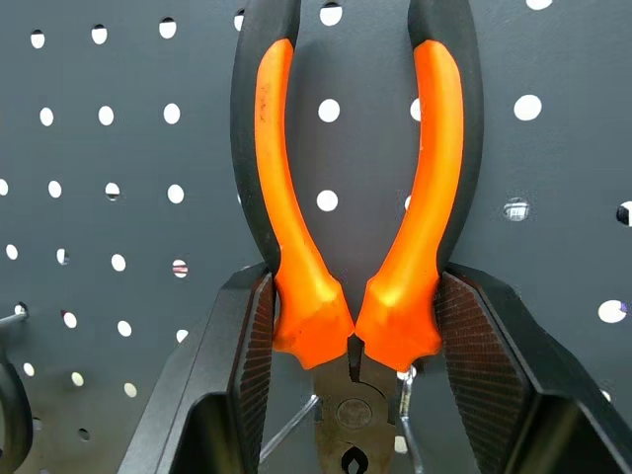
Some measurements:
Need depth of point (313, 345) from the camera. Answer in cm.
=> 9.4 cm.
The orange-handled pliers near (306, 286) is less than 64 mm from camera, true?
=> No.
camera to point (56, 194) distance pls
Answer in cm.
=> 13.7 cm.
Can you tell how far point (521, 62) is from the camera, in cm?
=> 9.2 cm.
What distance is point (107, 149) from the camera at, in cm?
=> 12.7 cm.
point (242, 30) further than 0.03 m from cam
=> Yes.
